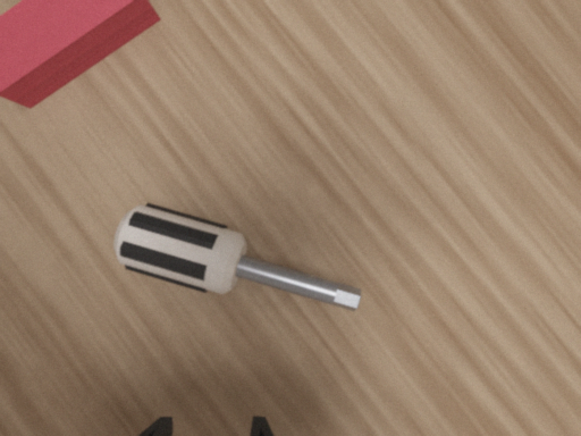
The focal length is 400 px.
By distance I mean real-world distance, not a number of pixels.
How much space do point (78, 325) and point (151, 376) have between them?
41 millimetres

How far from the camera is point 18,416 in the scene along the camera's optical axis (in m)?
0.185

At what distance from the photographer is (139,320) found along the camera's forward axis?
0.182m

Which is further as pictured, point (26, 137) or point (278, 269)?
point (26, 137)

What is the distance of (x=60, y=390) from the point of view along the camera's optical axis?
0.184 m

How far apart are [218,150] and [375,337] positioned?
10.9 centimetres

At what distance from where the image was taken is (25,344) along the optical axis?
185 millimetres

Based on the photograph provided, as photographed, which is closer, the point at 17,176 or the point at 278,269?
the point at 278,269

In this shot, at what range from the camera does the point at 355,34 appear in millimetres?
178

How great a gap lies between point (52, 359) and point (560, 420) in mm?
226

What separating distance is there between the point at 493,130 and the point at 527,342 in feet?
0.305

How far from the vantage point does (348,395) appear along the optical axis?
0.177 meters

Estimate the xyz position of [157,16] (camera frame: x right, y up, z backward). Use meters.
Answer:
(-0.060, 0.090, -0.179)

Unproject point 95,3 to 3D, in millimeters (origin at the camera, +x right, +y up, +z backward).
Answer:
(-79, 87, -163)

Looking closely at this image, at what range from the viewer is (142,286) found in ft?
0.598

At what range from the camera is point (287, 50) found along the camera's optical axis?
179 millimetres

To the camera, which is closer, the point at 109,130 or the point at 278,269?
the point at 278,269
